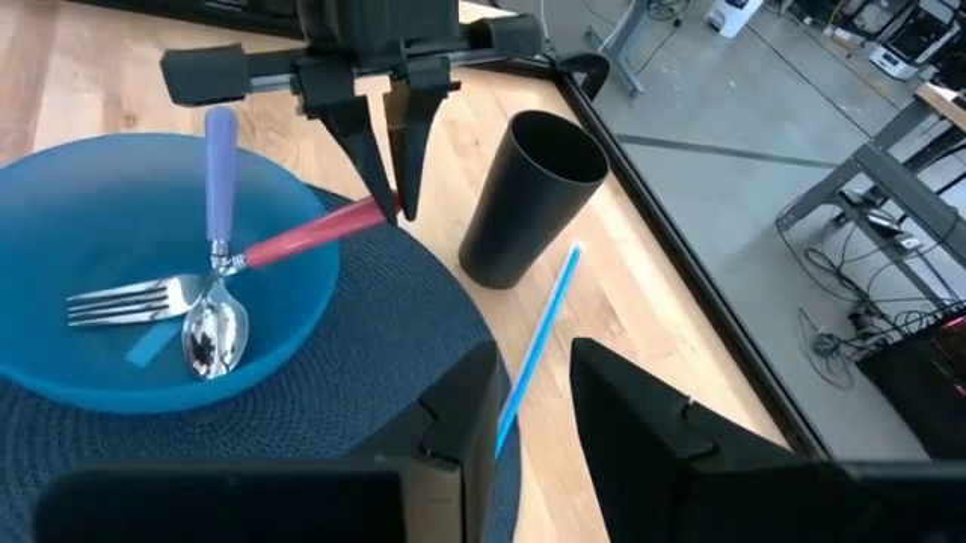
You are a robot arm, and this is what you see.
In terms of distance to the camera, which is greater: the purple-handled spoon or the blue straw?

The blue straw.

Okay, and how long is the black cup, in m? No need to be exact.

0.14m.

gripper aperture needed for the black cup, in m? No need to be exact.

0.07m.

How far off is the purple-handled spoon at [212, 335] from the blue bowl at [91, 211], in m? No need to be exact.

0.10m.

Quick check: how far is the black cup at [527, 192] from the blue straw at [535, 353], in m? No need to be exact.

0.13m.

